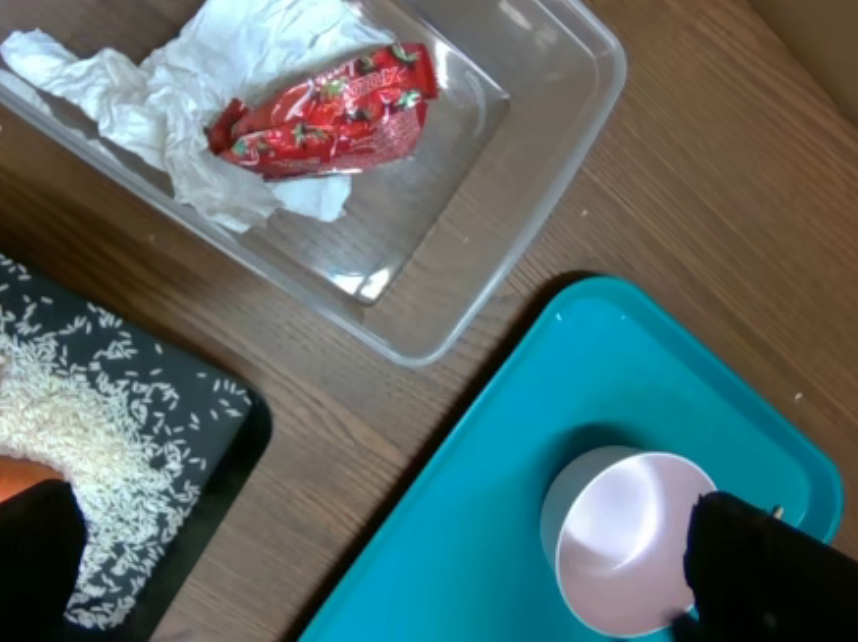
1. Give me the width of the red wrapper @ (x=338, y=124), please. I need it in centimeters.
About 4.7 cm.
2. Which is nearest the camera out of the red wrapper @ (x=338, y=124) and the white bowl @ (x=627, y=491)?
It looks like the red wrapper is nearer.
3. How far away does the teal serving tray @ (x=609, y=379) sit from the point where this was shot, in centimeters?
That's 42.8 cm.
